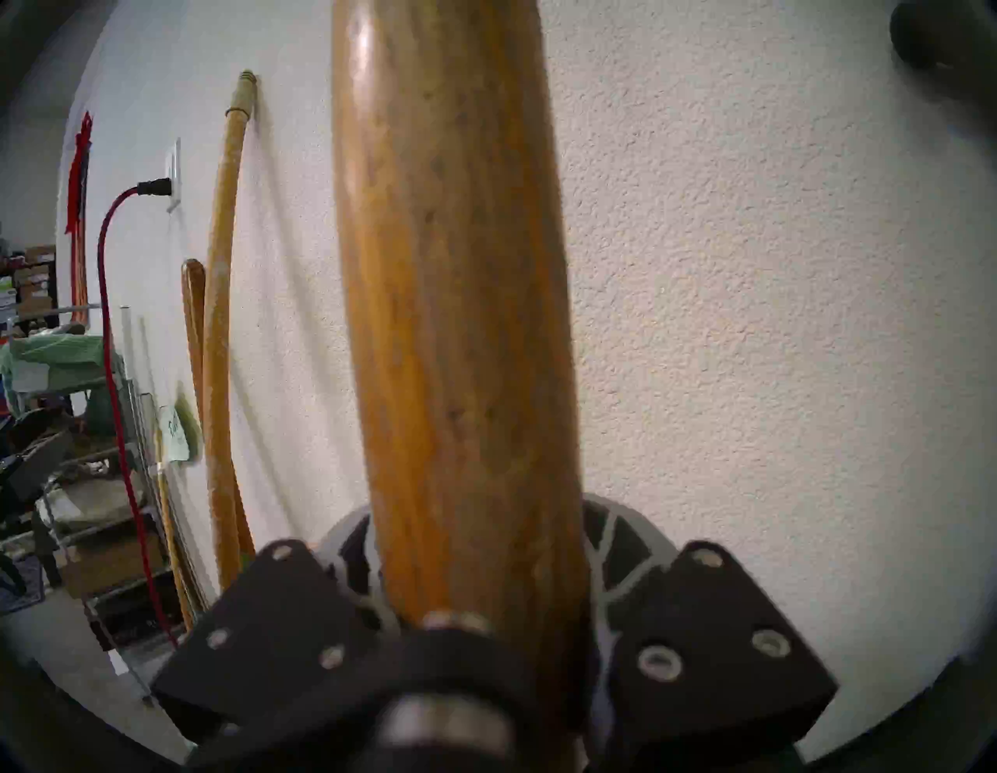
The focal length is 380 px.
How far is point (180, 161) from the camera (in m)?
0.514
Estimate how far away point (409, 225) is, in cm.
5.9
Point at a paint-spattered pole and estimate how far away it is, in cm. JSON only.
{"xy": [448, 197], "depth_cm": 5.8}
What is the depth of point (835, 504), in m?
0.194
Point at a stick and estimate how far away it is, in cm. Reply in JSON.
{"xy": [223, 495], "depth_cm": 33.1}
